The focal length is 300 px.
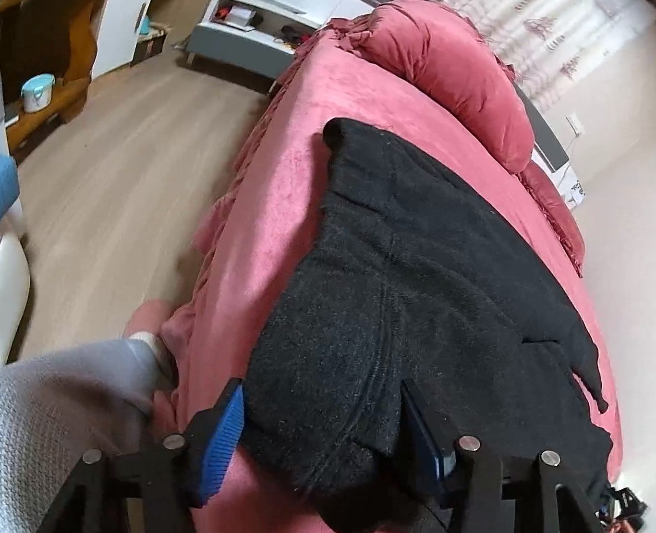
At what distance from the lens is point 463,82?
78.6cm

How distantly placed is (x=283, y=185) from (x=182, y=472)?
8.45 inches

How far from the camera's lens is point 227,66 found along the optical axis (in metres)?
1.27

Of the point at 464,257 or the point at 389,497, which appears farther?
the point at 464,257

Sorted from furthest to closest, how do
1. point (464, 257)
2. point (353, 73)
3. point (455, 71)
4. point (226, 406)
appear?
point (455, 71)
point (353, 73)
point (464, 257)
point (226, 406)

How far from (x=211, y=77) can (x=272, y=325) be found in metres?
1.55

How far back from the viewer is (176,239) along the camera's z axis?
66.8cm

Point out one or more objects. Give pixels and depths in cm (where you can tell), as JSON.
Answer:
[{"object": "pink bed", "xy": [285, 173], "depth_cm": 24.5}, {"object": "large black knit garment", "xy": [419, 278], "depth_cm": 18.6}, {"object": "grey low cabinet", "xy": [246, 33]}]

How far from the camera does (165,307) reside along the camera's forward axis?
523 mm

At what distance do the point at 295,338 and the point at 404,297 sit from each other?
0.08 meters

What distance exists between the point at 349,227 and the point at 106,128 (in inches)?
41.39

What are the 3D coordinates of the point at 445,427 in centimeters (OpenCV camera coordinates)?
(3.7, 4.9, 7.6)

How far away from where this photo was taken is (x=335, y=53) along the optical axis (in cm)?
63.4

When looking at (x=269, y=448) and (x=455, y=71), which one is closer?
(x=269, y=448)

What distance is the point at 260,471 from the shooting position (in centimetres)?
10.7

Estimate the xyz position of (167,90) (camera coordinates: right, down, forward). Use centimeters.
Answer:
(-67.7, -79.6, 97.9)

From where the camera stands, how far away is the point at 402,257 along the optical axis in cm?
18.8

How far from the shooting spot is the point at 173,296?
1.943 ft
